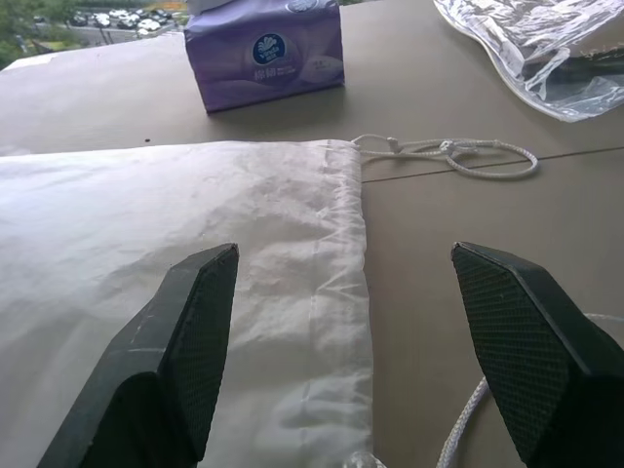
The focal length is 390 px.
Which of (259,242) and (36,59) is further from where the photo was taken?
(36,59)

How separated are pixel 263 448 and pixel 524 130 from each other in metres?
0.22

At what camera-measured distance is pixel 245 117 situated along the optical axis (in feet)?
0.97

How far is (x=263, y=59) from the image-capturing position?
0.29 meters

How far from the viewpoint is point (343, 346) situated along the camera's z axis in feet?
0.43

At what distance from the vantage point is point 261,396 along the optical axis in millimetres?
123

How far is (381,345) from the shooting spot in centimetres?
14.0

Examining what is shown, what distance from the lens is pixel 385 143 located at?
0.774 feet

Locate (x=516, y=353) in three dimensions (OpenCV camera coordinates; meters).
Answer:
(0.039, 0.023, 0.074)

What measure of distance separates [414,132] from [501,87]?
85mm

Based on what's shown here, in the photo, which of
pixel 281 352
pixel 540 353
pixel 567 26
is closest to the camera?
pixel 540 353

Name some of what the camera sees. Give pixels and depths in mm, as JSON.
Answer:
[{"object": "drawstring bag", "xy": [175, 223], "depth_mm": 184}]

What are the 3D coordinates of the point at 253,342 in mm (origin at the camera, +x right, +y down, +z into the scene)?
(-21, 38, 138)

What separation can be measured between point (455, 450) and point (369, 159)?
0.16 m

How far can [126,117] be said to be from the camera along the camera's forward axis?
1.045 feet

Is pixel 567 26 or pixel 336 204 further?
pixel 567 26

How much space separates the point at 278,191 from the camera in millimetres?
199

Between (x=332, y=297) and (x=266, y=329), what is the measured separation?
28mm
